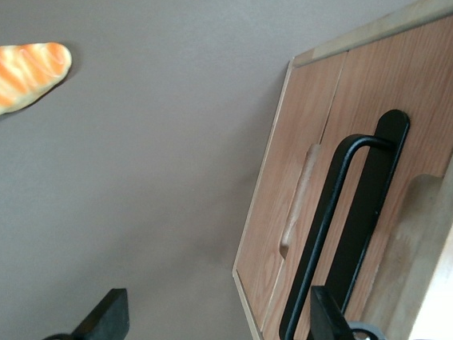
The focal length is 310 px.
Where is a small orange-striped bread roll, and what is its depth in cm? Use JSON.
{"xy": [22, 78], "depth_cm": 34.8}
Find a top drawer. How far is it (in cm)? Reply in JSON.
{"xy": [429, 102], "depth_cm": 18.0}
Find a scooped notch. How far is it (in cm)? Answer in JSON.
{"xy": [299, 196], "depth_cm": 31.5}
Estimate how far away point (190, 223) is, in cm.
45.5
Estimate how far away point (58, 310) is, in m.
0.446
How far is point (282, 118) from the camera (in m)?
0.415
